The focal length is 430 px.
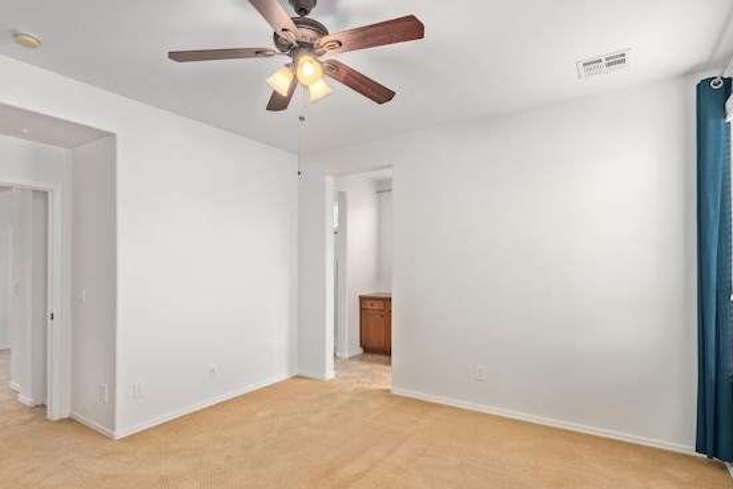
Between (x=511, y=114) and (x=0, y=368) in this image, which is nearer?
(x=511, y=114)

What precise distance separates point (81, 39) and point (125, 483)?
2.68 metres

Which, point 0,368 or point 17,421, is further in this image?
point 0,368

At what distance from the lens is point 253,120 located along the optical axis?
3.91 metres

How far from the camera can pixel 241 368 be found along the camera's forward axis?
431 cm

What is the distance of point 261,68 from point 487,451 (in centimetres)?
311

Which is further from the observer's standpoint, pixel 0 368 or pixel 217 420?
pixel 0 368

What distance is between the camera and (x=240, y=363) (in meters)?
4.30

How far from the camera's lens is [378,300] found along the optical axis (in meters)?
6.08

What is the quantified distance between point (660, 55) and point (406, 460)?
123 inches

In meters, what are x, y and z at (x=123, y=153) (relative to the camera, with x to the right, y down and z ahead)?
(-1.92, -0.72, 3.31)

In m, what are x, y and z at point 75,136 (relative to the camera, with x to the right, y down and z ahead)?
(-2.31, -0.86, 3.31)

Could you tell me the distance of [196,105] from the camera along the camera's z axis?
3.53m

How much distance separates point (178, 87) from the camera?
3.15 meters

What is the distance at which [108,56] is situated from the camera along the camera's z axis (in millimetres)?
2677

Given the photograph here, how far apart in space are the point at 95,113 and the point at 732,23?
13.5 ft

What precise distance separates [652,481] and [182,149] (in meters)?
4.27

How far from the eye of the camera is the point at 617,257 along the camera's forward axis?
3.34 m

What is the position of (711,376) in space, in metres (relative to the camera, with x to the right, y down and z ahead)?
(2.20, 0.85, 2.80)

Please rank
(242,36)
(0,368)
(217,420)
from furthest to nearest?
(0,368) > (217,420) > (242,36)

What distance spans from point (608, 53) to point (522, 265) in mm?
1684

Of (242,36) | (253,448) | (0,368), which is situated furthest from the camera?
(0,368)

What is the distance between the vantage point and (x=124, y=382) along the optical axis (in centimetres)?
328
